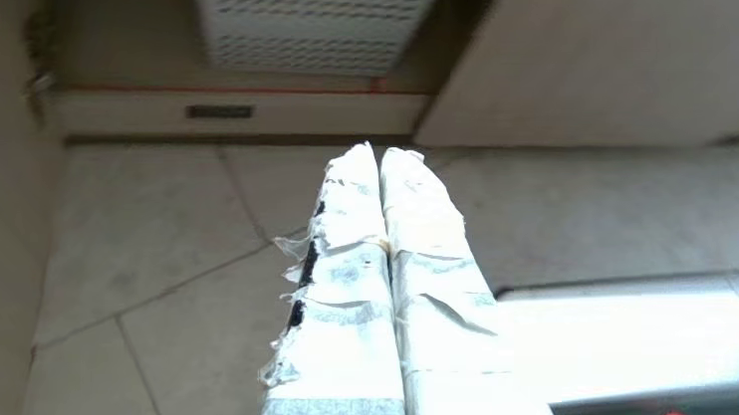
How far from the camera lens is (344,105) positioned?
730 mm

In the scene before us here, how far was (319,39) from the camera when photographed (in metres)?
0.69

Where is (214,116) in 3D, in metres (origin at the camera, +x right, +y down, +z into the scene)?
(-0.170, -0.100, 0.699)

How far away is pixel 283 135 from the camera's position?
0.80 meters

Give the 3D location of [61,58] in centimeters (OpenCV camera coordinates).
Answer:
(-33.2, -16.1, 67.3)

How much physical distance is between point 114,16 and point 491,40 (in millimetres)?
418

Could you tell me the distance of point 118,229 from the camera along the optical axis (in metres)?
0.71

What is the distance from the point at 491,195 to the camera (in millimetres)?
836

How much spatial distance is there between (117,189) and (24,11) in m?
0.24

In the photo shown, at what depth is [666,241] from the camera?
86.5 centimetres

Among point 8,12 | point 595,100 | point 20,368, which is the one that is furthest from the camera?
point 595,100

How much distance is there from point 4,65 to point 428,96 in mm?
424

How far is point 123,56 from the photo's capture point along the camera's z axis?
695 millimetres

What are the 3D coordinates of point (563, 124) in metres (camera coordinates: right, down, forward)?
(0.226, -0.097, 0.774)

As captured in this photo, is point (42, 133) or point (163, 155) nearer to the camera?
point (42, 133)

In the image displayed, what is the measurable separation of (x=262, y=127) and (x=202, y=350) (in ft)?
0.84

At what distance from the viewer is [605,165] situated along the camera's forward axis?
886 mm

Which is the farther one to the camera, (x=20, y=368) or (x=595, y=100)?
(x=595, y=100)

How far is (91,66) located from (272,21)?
0.21m

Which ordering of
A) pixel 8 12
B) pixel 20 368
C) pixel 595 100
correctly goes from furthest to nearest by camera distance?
pixel 595 100 > pixel 20 368 > pixel 8 12

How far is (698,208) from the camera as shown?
89.2cm

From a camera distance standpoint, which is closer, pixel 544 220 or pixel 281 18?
pixel 281 18

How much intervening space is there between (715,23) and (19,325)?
703 mm
